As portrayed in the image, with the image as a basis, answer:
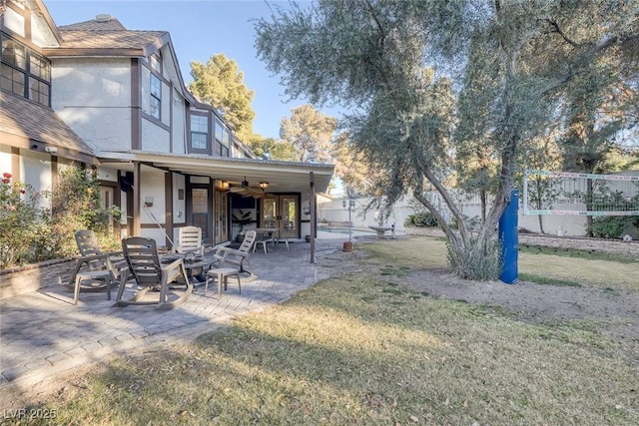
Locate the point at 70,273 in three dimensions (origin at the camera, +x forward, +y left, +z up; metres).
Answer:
(6.65, 5.17, -1.26)

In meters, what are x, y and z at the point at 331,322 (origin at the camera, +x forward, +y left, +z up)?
(4.48, -0.17, -1.54)

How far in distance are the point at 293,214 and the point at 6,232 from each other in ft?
38.4

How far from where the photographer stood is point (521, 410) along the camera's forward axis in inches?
102

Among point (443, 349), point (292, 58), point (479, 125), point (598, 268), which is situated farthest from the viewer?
point (598, 268)

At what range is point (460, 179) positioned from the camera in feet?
22.9

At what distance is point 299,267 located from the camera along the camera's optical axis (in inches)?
338

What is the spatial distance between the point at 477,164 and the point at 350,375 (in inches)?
204

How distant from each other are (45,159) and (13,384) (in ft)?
21.6

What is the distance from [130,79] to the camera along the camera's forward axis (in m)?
9.18

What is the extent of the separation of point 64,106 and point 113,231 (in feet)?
12.4

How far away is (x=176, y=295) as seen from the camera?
5.59 meters

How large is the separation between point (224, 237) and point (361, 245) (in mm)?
6114

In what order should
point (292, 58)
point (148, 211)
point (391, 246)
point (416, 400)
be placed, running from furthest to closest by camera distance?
point (391, 246), point (148, 211), point (292, 58), point (416, 400)

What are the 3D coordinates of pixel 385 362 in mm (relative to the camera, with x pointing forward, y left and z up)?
(3361, -696, -1571)

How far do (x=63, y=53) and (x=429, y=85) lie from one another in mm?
9681

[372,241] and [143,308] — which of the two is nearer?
[143,308]

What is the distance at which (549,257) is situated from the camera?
1074cm

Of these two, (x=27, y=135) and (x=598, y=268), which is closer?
(x=27, y=135)

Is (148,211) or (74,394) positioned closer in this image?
(74,394)

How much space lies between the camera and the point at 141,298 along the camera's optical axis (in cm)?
527

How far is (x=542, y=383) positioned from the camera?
9.80 ft

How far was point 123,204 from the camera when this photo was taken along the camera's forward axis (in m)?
10.2
